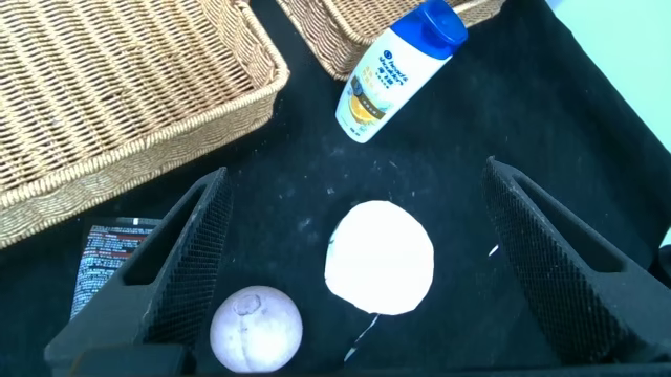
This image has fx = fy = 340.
What's the camera's distance to point (510, 102)? No need to be exact. Answer: 509 mm
Tell me: point (87, 276) or point (275, 163), which is nearer the camera? Answer: Point (87, 276)
Is point (553, 87) set back farther from the camera than point (307, 142)? True or false? Answer: True
Estimate how far point (459, 97) lies from point (553, 87) in the physical scene. No need to be exact. Answer: 216 mm
In terms of depth, which comes first from the camera: point (459, 97) or point (136, 19)? Answer: Point (136, 19)
Based on this photo, what's the distance between point (275, 163) and point (510, 102)? No need to be exact. Answer: 383 mm
